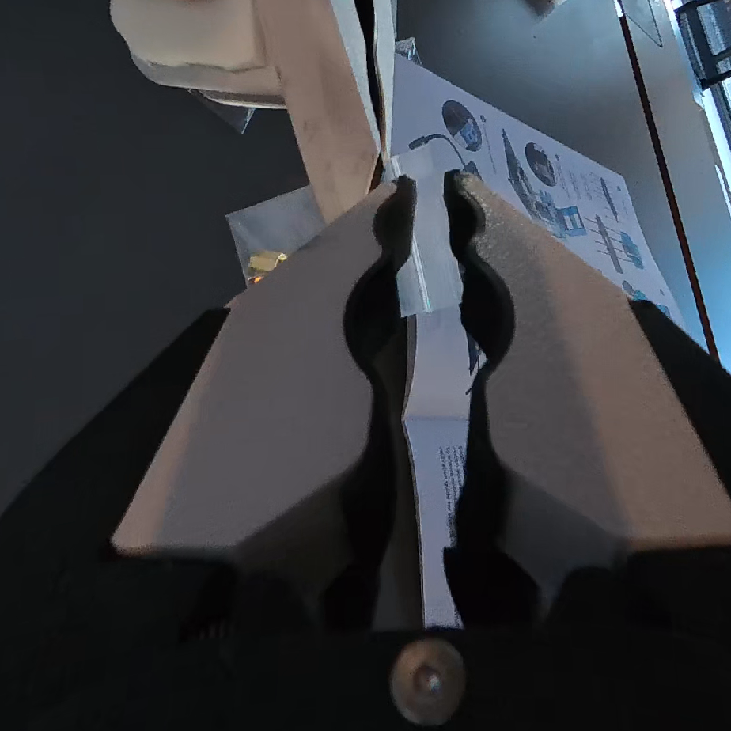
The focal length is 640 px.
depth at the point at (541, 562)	7.6 centimetres
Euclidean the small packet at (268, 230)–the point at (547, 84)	37.0 centimetres
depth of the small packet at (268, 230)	18.3 centimetres
